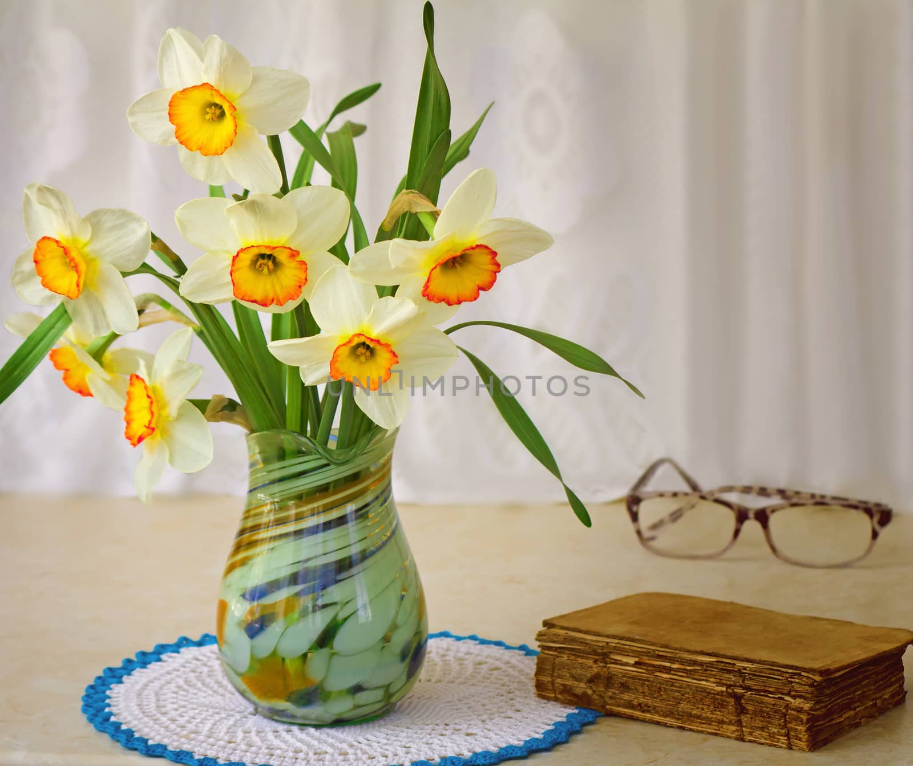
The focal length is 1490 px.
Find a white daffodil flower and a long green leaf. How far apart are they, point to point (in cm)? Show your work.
White daffodil flower: at (453, 252), depth ≈ 80.9 cm
Long green leaf: at (559, 349), depth ≈ 88.1 cm
Gap in the image plane ≈ 8.0 cm
Depth gap = 88.1 - 80.9 = 7.2 cm
Straight-line distance = √(gap in the image plane² + depth gap²) = √(8.0² + 7.2²) = 10.8 cm
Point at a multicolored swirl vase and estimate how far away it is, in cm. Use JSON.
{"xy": [320, 587], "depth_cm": 86.6}
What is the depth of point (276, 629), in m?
0.866
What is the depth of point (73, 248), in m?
0.823
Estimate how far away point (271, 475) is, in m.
0.883
